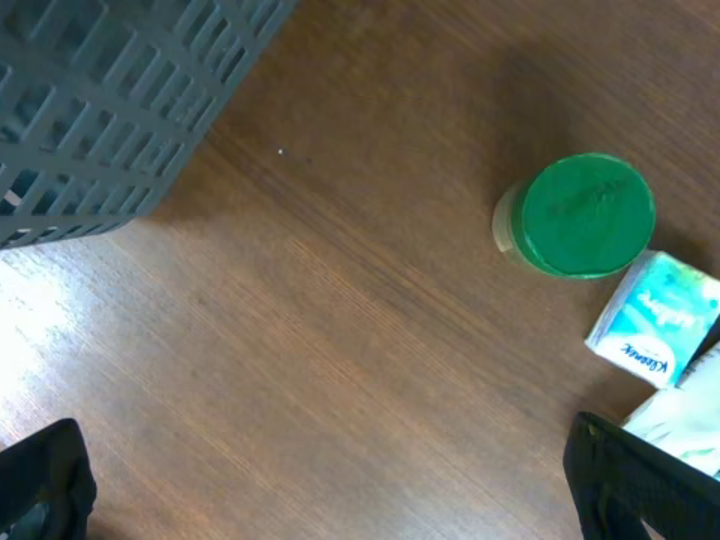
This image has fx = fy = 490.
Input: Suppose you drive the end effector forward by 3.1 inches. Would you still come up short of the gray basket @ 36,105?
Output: yep
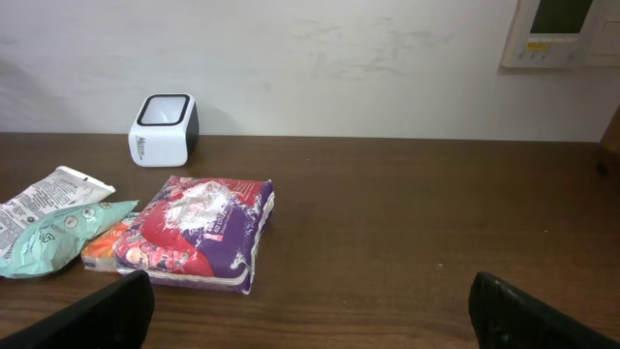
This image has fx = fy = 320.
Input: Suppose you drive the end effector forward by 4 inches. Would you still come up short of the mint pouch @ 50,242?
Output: yep
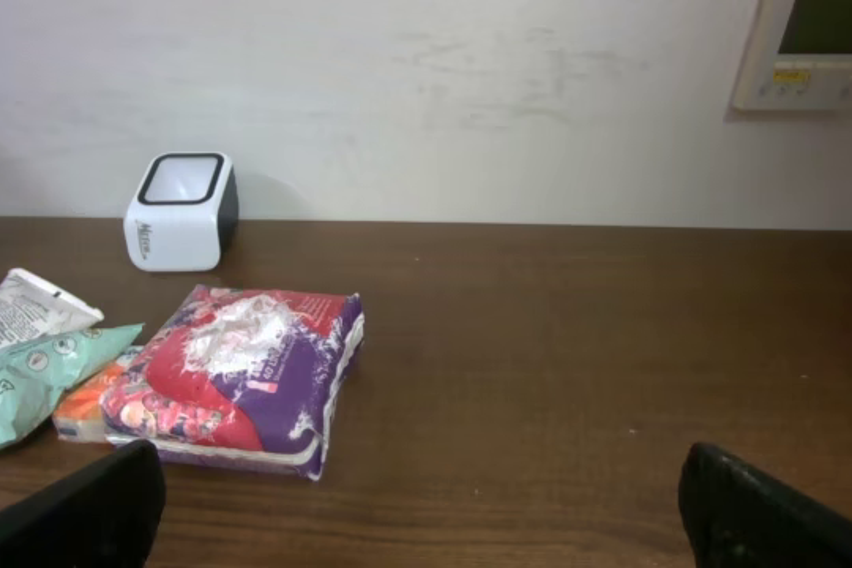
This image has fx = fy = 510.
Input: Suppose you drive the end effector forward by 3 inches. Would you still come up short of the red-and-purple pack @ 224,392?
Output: yep
